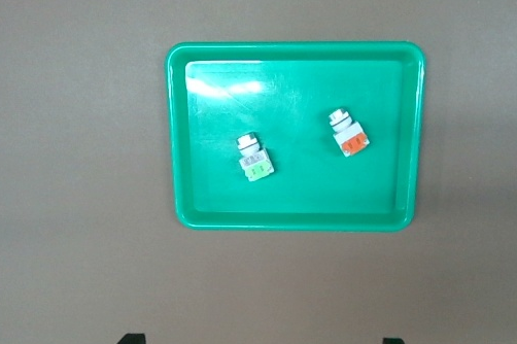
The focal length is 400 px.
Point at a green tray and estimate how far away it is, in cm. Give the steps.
Location: (276, 92)
Opposite edges: (171, 136), (419, 136)
Apparent span = 419 − 171 = 248 px
Physical span ≈ 33.7 cm
Depth = focal length × physical span / apparent span = 400 × 33.7 / 248 = 54.4 cm
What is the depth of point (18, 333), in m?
0.66
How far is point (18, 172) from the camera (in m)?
0.58
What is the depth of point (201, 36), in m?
0.53
